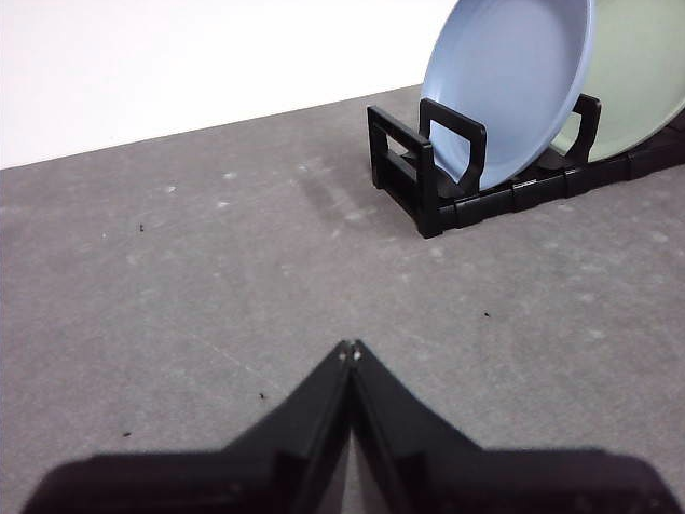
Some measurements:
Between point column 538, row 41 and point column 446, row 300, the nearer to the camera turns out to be point column 446, row 300.
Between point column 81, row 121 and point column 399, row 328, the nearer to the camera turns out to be point column 399, row 328.
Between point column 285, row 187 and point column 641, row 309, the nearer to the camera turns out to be point column 641, row 309.
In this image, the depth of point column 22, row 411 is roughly 11.2 inches.
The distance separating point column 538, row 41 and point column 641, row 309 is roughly 8.6 inches.
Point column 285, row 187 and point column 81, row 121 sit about 13.2 inches from each other.
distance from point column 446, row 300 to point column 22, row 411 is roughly 10.3 inches
